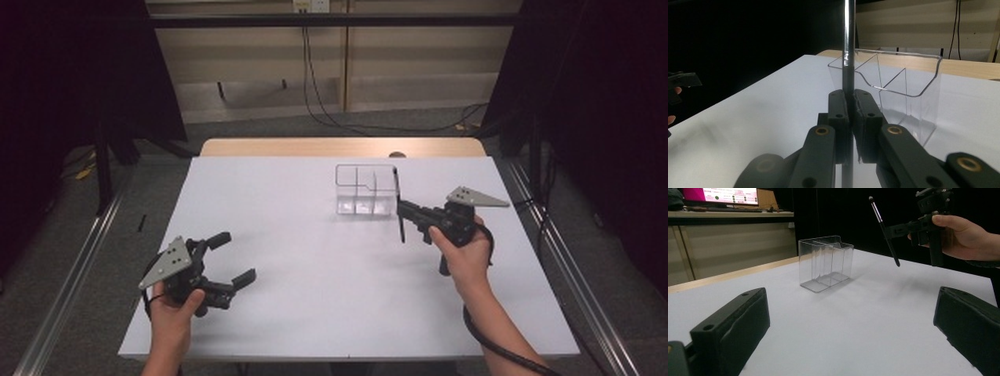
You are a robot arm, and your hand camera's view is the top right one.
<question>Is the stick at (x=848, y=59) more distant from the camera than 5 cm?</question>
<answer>yep</answer>
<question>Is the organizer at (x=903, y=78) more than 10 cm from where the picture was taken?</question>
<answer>yep</answer>
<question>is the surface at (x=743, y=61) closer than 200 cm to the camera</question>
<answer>yep</answer>
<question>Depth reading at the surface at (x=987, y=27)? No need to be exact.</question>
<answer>107 cm</answer>
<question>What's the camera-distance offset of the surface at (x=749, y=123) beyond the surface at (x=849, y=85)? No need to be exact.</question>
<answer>25 cm</answer>
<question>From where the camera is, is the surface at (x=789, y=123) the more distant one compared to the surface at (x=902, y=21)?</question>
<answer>nope</answer>
